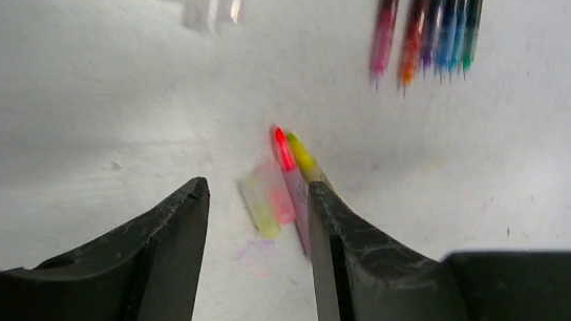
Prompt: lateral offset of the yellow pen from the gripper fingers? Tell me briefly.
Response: It's 0.9 inches right.

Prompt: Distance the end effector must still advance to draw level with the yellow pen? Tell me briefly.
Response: 2.5 inches ahead.

